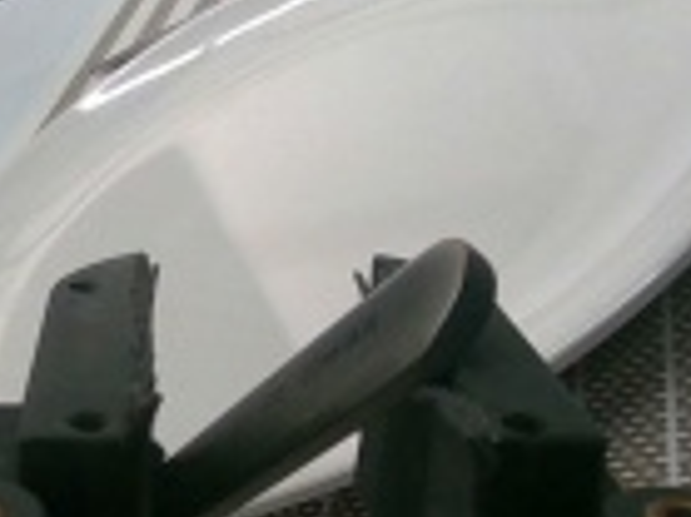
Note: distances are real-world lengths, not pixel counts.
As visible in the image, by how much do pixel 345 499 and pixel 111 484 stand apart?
99mm

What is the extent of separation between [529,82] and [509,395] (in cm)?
16.5

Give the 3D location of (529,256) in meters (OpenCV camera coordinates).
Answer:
(0.029, 0.000, 0.186)

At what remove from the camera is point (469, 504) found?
3.04 inches

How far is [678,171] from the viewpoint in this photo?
171mm

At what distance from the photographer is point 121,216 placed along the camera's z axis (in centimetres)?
27.0

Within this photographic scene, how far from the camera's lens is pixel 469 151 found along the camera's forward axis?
227 mm

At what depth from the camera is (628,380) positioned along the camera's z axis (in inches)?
6.61

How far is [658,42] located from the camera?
8.65 inches

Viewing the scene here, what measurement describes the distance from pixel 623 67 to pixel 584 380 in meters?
0.079

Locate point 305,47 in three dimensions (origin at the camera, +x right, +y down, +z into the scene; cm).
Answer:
(-1.2, -5.8, 29.9)

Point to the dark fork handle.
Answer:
(310,390)

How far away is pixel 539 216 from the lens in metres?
0.197

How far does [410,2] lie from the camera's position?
29.0cm

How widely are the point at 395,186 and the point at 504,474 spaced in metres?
0.156
